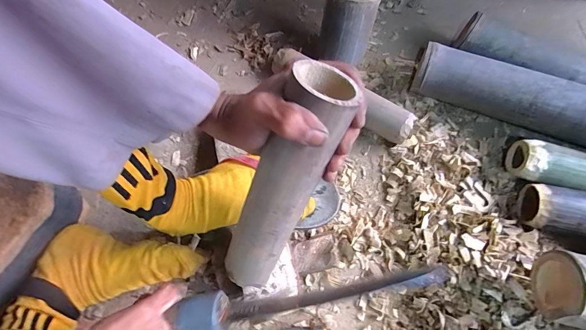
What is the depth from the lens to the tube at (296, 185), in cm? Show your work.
Opposite edges: (334, 67), (253, 287)
Actual span across the view ≈ 21.0 cm
Apparent span = √((334 - 253)² + (287 - 67)²) = 234 px
Focal length ≈ 320 px
Distance = focal length · actual span / apparent span = 320 · 21.0 / 234 = 28.7 cm
